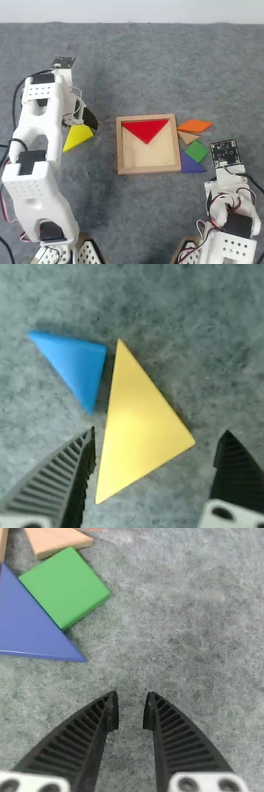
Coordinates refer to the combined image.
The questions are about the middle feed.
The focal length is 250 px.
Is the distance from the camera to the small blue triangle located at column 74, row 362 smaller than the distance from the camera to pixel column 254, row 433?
Yes.

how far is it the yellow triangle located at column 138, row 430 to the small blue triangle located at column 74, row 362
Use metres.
0.047 metres.

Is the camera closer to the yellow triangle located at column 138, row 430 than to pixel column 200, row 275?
No.

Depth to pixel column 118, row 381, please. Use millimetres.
120 millimetres.

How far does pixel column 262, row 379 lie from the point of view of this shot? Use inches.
5.0 inches.

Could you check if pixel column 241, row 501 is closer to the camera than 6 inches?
Yes.

